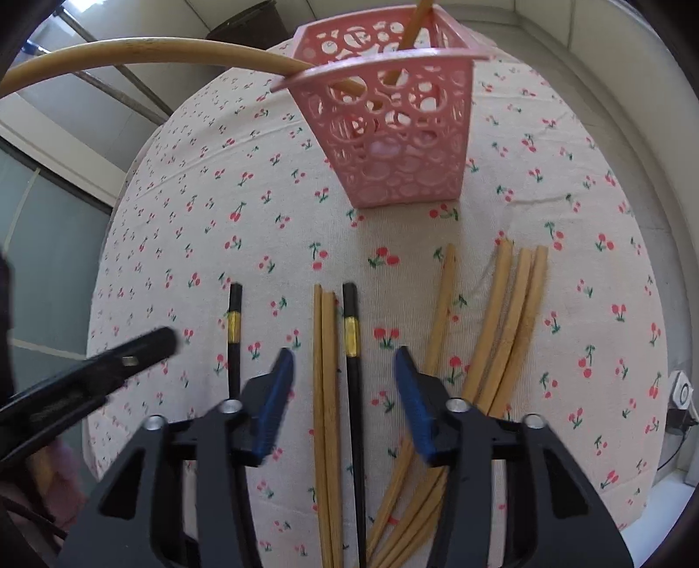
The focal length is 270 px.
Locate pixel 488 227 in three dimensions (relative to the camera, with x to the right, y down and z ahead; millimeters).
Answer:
(84, -36, 140)

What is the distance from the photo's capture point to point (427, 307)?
0.460 ft

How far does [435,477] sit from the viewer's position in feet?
0.362

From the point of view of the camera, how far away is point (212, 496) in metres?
0.043

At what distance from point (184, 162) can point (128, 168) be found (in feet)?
0.921

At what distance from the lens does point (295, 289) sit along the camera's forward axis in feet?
0.549

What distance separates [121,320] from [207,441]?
0.902 ft

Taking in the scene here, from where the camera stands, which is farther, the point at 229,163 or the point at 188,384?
the point at 229,163

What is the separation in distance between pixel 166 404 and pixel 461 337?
23.2 centimetres

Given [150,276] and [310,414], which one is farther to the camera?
[150,276]

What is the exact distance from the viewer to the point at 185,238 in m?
0.218

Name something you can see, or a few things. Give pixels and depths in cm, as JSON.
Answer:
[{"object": "pink holder", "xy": [393, 131], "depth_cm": 10.0}]

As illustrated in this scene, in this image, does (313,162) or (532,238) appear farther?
(313,162)

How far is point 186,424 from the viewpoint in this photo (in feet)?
0.234

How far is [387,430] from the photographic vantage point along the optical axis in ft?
0.423

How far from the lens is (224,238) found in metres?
0.199

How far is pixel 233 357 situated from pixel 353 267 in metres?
0.099

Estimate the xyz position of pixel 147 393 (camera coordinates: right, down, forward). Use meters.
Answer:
(-0.186, 0.098, 0.189)
